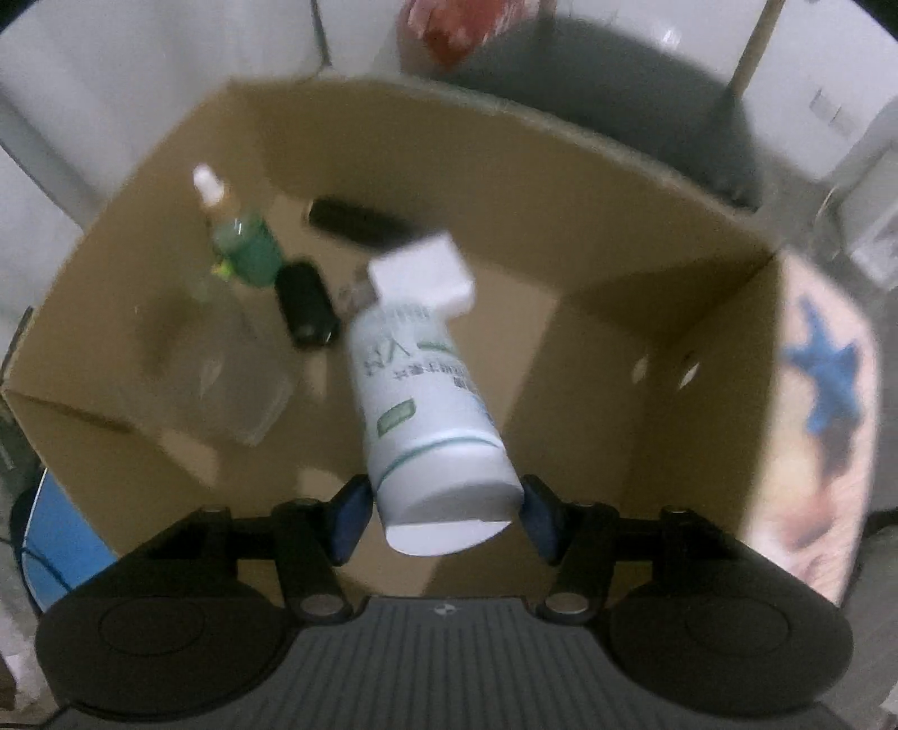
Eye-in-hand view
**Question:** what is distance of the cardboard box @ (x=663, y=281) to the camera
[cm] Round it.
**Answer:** approx. 20 centimeters

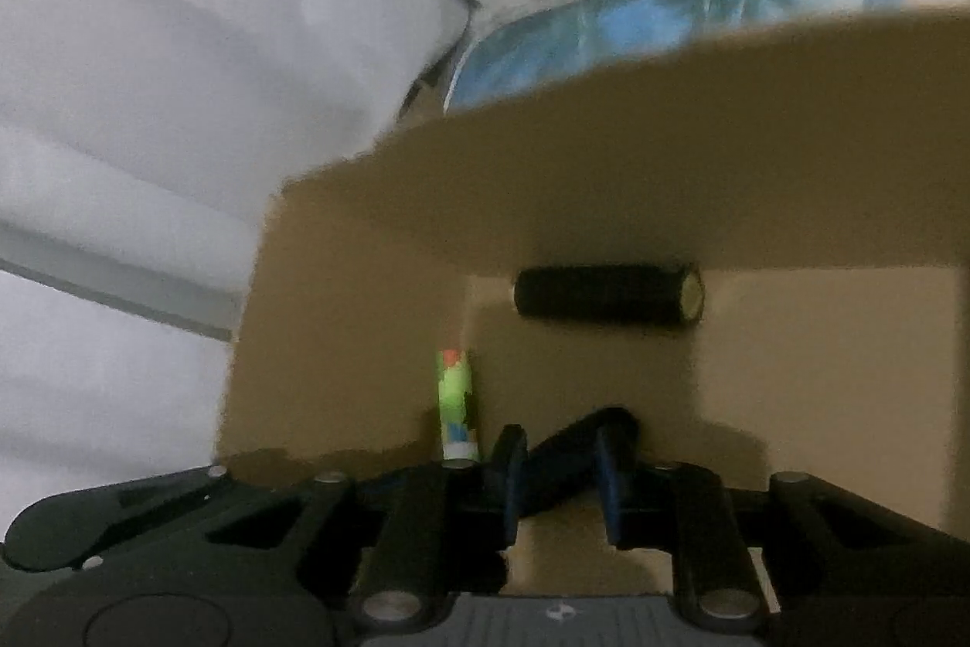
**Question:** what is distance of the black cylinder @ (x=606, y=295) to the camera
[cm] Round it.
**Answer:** approx. 20 centimeters

